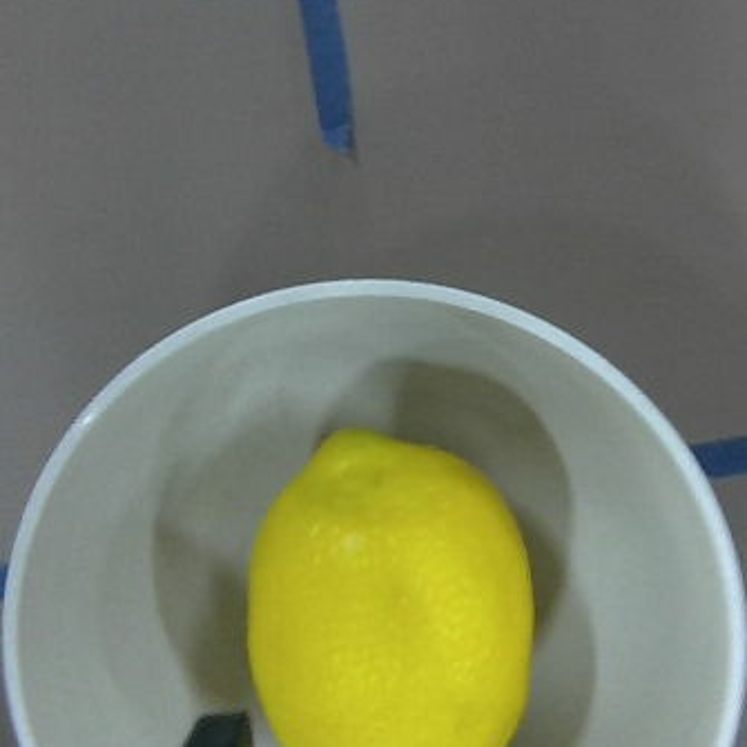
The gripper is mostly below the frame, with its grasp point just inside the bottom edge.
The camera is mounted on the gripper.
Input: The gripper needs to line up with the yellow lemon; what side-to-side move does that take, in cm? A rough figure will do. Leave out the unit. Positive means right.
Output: -3
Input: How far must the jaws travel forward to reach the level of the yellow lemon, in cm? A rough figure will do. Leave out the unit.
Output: 7
